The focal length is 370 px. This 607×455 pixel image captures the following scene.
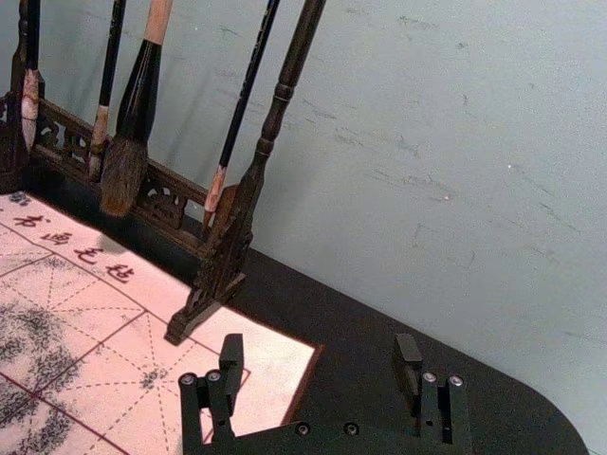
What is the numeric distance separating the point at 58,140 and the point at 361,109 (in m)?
0.324

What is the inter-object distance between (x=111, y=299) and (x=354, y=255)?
24.5 cm

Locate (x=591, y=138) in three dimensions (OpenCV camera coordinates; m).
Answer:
(0.253, -0.078, 0.323)

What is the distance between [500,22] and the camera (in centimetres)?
31.8

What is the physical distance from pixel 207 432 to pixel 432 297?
269mm

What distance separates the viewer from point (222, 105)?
414 mm

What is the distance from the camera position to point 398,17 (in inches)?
13.37

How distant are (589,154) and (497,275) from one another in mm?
137

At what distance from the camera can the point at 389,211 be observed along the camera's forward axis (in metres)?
0.394

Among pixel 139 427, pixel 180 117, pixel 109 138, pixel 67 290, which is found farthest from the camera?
pixel 180 117

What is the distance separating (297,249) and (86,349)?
0.781 ft

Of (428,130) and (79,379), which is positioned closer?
(79,379)

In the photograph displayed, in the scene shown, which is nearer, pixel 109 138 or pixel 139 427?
pixel 139 427

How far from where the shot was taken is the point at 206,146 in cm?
43.5

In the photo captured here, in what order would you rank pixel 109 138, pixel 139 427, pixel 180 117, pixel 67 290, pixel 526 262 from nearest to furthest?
1. pixel 139 427
2. pixel 67 290
3. pixel 109 138
4. pixel 526 262
5. pixel 180 117

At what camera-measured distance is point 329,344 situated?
1.152ft

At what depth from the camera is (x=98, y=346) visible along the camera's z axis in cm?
26.4

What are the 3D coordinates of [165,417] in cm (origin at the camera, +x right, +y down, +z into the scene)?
(-8.7, 12.3, 23.9)

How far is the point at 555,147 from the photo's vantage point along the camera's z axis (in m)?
0.333

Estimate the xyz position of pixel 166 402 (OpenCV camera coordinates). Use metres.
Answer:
(-0.090, 0.117, 0.248)

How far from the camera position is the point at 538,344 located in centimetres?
38.9

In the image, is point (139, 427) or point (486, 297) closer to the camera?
point (139, 427)

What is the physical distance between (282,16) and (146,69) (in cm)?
16.8
